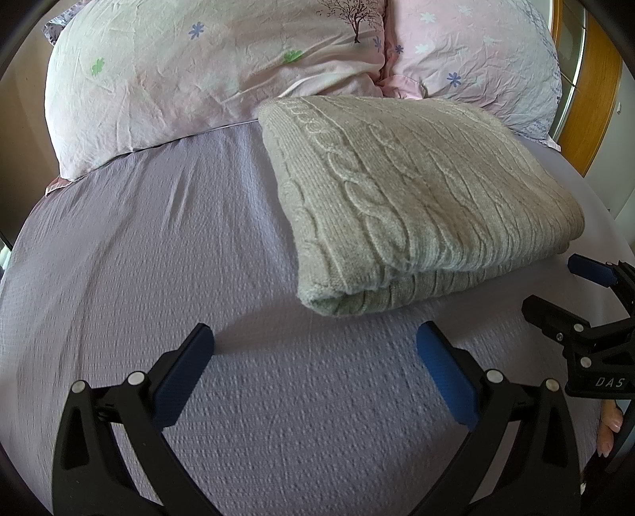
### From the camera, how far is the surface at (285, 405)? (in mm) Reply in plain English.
The surface at (285, 405) is at a depth of 89 millimeters.

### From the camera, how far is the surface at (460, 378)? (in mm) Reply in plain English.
The surface at (460, 378) is at a depth of 66 millimeters.

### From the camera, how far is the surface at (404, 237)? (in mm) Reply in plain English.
The surface at (404, 237) is at a depth of 79 millimeters.

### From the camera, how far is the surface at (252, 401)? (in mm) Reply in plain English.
The surface at (252, 401) is at a depth of 90 millimeters.

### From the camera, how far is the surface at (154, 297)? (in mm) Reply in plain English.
The surface at (154, 297) is at a depth of 116 millimeters.

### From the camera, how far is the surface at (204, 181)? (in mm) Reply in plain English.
The surface at (204, 181) is at a depth of 178 millimeters.

